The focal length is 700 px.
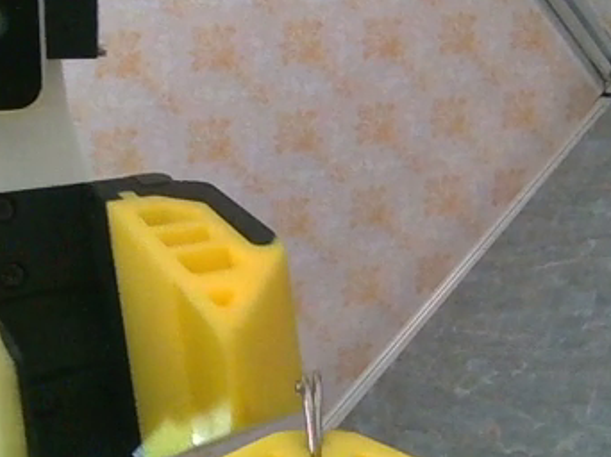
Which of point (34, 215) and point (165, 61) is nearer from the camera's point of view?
point (34, 215)

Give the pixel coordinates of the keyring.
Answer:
[311,409]

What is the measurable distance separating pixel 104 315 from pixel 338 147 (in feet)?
2.037

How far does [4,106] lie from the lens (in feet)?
0.533

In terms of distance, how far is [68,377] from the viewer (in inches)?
6.46

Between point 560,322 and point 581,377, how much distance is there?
0.067 meters

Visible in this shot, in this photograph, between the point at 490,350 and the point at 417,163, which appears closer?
the point at 490,350

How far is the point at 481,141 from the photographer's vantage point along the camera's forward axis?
32.50 inches

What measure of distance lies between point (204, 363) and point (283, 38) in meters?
0.653

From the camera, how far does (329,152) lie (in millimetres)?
770

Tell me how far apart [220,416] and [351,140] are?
0.681 m

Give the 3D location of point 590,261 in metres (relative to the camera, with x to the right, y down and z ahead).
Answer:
(0.256, 0.030, 0.621)

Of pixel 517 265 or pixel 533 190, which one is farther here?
pixel 533 190

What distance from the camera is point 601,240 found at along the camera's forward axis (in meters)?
0.631

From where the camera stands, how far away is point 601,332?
0.560 meters

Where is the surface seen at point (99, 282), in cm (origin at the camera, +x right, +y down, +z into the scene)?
(-4.9, 1.3, 16.7)

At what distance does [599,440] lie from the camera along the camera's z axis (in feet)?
1.631

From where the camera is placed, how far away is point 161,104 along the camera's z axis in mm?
705
